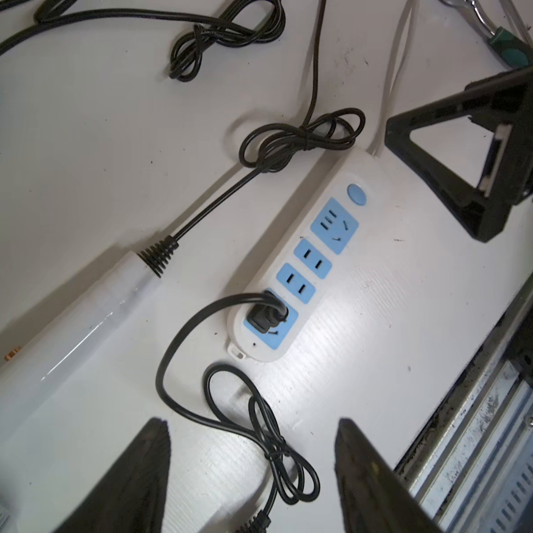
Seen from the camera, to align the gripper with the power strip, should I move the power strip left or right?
left
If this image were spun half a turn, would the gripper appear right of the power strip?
yes
